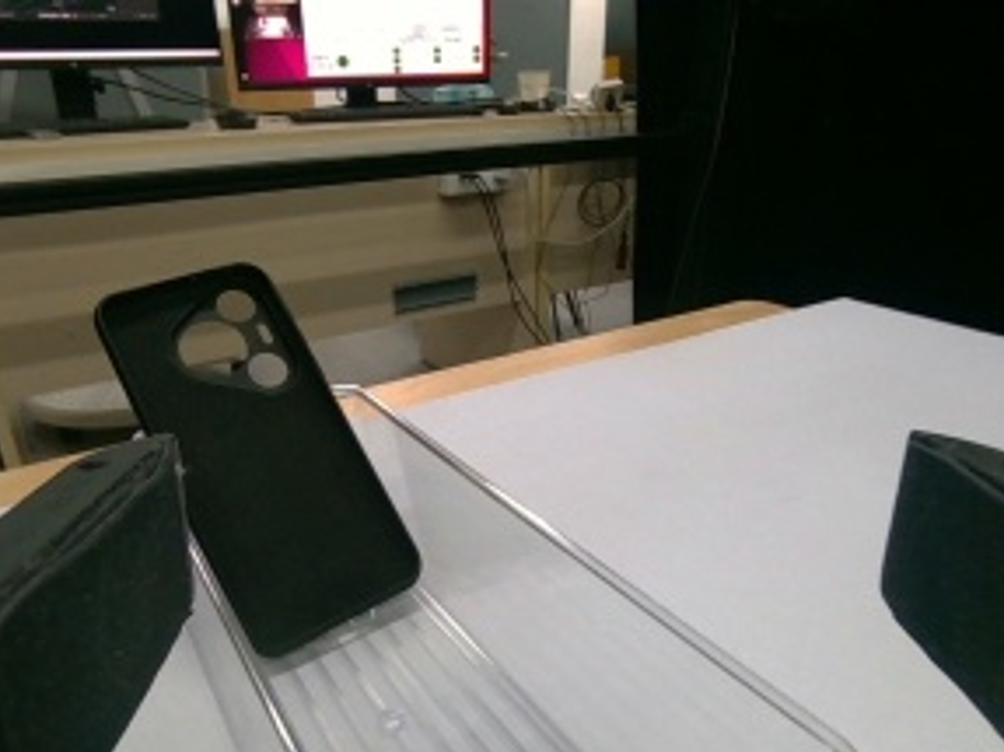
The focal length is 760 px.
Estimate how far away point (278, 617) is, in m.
0.291
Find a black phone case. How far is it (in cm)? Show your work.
Location: (295, 515)
Edge pixels: (166, 282), (346, 619)
Apparent size = √((346 - 166)² + (619 - 282)²) = 382 px
Actual size ≈ 16.5 cm
Depth = focal length × actual size / apparent size = 760 × 16.5 / 382 = 32.8 cm
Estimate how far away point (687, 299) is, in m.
1.572
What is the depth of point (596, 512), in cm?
38.3
